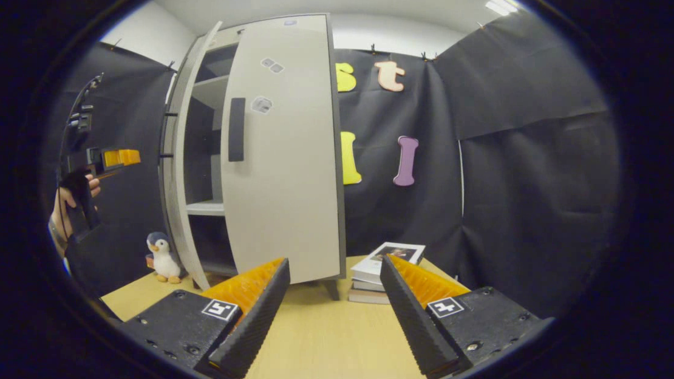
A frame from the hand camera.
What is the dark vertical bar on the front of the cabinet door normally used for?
It is a handle used for pulling the door open or pushing it closed.

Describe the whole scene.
A tall, pale cabinet with one door ajar stands on a light wooden surface, with a plush penguin to its left and a small stack of books to its right. Dark fabric covers the walls behind, with colourful letter shapes on it. Two black and orange gripper jaws reach in from the bottom, and a hand holding a device can be seen at the left edge.

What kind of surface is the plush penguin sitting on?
It is sitting on a light wood-coloured tabletop.

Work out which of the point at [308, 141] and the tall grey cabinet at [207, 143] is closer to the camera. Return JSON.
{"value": "point at [308, 141]"}

